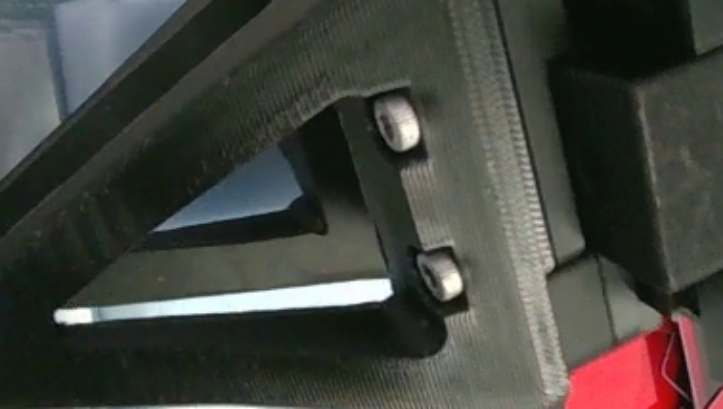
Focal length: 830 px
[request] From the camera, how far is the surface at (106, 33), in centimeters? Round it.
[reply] approximately 15 cm
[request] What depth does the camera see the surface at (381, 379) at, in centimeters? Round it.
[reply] approximately 11 cm
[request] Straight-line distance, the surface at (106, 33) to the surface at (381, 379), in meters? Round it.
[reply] approximately 0.09 m
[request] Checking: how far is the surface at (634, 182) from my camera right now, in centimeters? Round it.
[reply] approximately 9 cm
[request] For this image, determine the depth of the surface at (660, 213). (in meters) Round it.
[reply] approximately 0.09 m
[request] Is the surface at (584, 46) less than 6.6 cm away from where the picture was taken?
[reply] no
